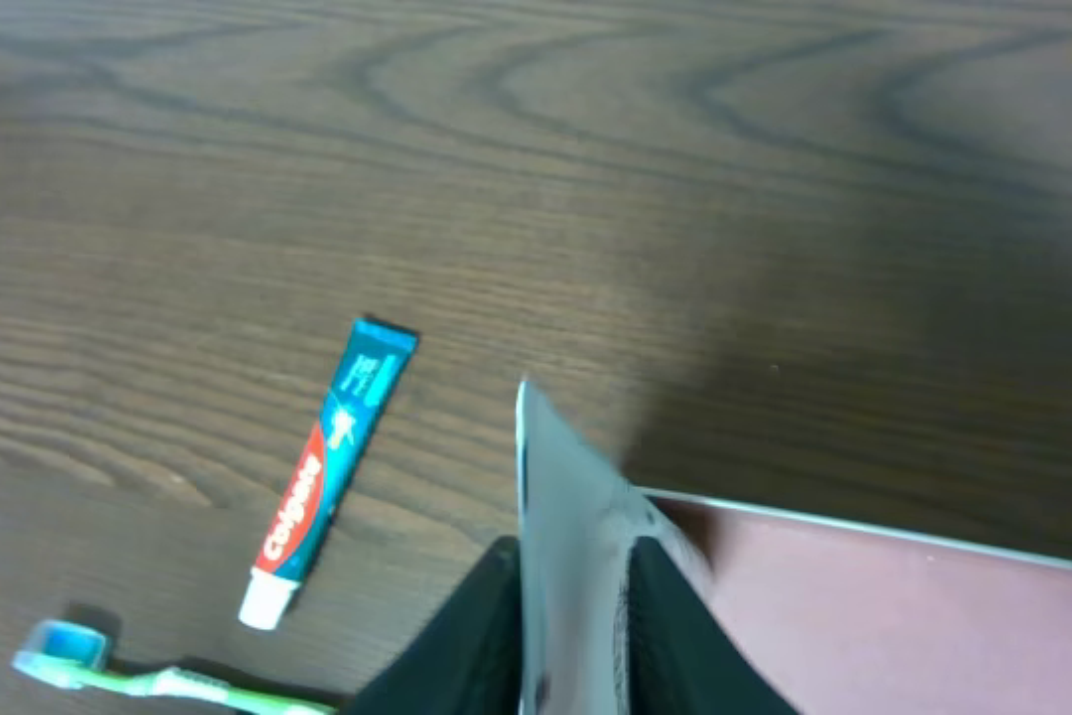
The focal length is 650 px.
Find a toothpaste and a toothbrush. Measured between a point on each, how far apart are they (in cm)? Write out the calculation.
Toothpaste: at (382, 344), depth ≈ 31.5 cm
Toothbrush: at (64, 652), depth ≈ 30.1 cm
Difference in the image plane ≈ 20.7 cm
Depth difference = 31.5 - 30.1 = 1.4 cm
Straight-line distance = sqrt(difference in the image plane^2 + depth difference^2) = sqrt(20.7^2 + 1.4^2) = 20.7 cm
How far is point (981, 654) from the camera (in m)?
0.241
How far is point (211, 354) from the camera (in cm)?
34.2
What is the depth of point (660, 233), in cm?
31.2
